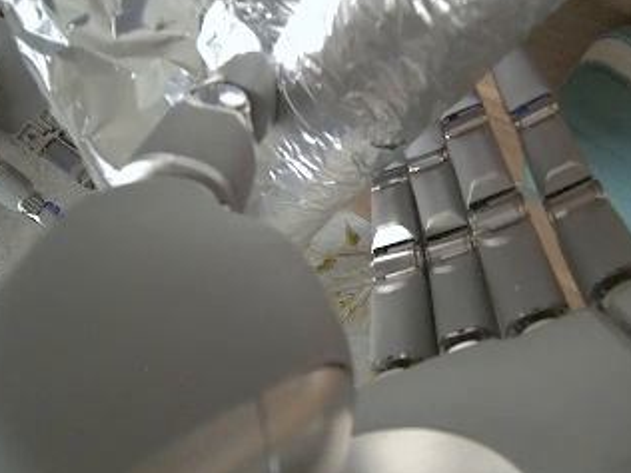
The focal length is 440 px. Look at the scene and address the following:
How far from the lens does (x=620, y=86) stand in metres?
0.139

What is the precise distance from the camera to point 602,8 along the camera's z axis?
0.158 meters

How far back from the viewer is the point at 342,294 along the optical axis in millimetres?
600

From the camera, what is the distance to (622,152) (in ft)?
0.470

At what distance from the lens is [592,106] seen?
146 mm
